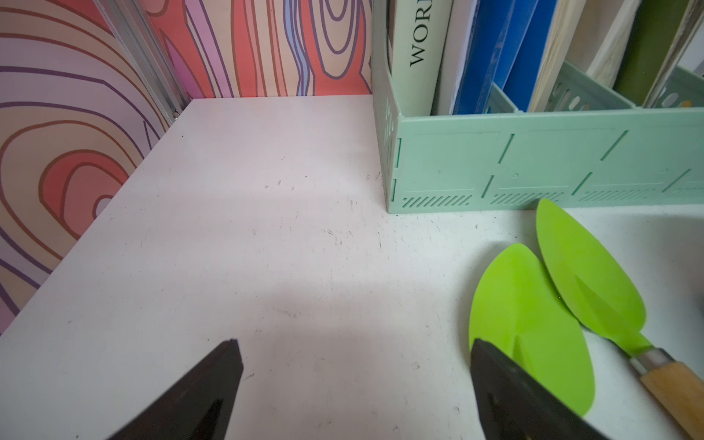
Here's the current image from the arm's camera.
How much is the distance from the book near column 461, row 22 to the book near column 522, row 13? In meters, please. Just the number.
0.040

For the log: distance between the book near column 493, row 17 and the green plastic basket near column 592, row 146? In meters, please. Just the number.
0.113

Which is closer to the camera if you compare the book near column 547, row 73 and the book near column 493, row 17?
book near column 493, row 17

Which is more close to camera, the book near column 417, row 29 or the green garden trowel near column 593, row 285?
green garden trowel

